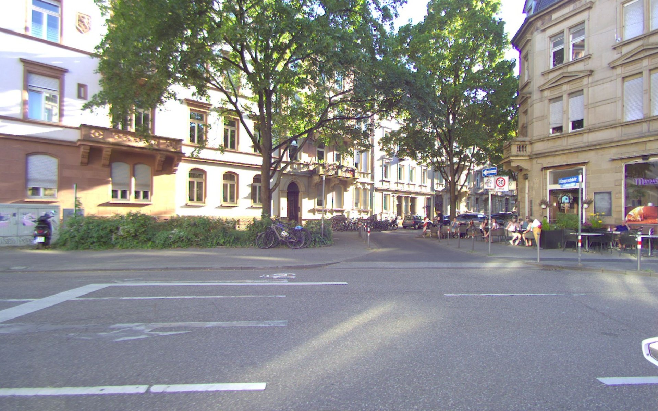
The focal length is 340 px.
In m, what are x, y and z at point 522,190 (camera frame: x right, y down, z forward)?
(12.14, -1.08, 21.46)

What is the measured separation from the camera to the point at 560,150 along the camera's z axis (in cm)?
1822

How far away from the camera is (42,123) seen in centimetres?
1720

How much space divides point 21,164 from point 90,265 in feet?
40.0

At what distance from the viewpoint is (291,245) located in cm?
1333

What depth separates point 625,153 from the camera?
1550 cm

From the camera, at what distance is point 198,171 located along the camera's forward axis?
2309 cm

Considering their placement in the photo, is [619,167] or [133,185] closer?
[619,167]

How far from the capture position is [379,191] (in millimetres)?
36457

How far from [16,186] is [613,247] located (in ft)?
89.7

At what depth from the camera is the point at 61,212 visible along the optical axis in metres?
14.8

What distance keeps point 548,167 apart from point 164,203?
22.8 meters

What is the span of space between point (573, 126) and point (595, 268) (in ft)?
36.4

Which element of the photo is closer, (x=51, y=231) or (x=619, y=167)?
(x=51, y=231)

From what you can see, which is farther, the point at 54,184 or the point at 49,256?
the point at 54,184

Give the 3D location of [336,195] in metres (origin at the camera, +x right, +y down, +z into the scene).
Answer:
(0.46, -1.18, 32.07)

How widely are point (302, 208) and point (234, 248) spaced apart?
16330 millimetres

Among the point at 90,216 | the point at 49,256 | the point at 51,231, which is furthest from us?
the point at 90,216

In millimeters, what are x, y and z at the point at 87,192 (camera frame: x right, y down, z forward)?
(-13374, -821, 18517)

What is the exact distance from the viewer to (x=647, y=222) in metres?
14.8

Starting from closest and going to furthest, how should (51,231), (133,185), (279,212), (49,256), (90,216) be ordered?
(49,256) → (51,231) → (90,216) → (133,185) → (279,212)

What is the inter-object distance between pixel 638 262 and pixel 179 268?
44.2ft

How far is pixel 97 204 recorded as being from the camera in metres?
18.8
